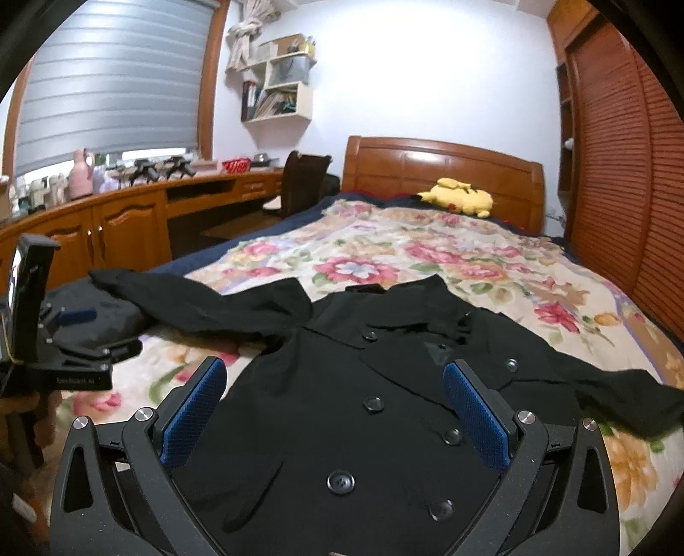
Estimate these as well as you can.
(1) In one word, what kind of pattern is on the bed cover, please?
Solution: Floral
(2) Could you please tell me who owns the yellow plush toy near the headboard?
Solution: I can't tell from the photo who owns the yellow plush toy.
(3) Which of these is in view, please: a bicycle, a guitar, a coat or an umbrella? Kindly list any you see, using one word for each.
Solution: Coat
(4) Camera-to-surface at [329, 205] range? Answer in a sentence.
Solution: The camera is separated from the surface at [329, 205] by 150 cm.
